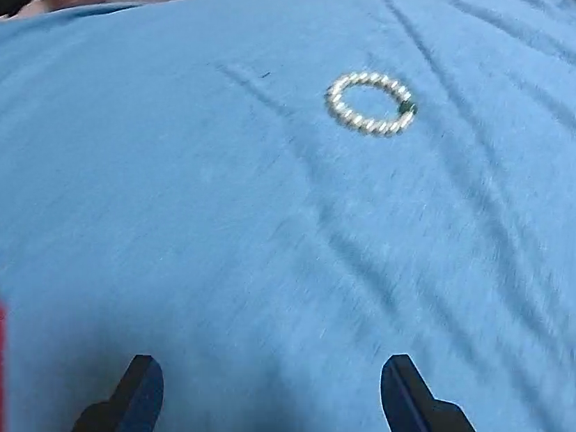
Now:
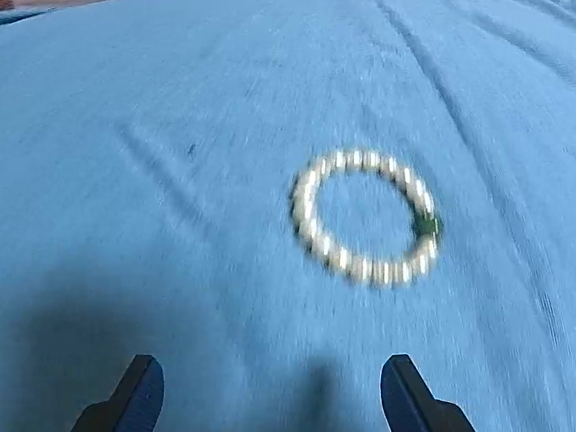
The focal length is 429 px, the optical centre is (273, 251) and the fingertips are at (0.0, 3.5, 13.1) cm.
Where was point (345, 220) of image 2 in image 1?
[358, 105]
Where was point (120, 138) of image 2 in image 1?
[220, 71]
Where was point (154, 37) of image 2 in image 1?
[230, 18]
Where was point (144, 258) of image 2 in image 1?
[242, 127]
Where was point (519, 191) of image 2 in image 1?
[469, 94]
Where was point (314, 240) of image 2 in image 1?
[340, 113]
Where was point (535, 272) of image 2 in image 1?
[479, 132]
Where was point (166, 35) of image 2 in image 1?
[237, 17]
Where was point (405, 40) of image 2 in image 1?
[398, 17]
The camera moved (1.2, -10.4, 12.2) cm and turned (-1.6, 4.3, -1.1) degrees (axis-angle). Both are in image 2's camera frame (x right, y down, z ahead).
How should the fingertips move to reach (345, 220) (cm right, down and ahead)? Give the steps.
In image 1: (358, 105)
Lens distortion: too large to triangulate
Depth ~ 18.5 cm
Right of the camera = (x - centre x) * depth / focal length = (345 - 273) * 18.5 / 429 = 3.1 cm
Down from the camera = (y - centre y) * depth / focal length = (220 - 251) * 18.5 / 429 = -1.3 cm
Offset = (right, down, depth) - fingertips = (3.1, -1.3, 18.5) - (0.0, 3.5, 13.1) = (3.1, -4.8, 5.4) cm
Is that point where the fingertips would close? no
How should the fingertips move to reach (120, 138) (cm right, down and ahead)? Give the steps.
In image 1: (220, 71)
Lens distortion: too large to triangulate
Depth ~ 20.8 cm
Right of the camera ~ -8.0 cm
Down from the camera ~ -5.9 cm
Offset = (right, down, depth) - fingertips = (-8.0, -5.9, 20.8) - (0.0, 3.5, 13.1) = (-8.0, -9.4, 7.7) cm
Is that point where the fingertips would close? no
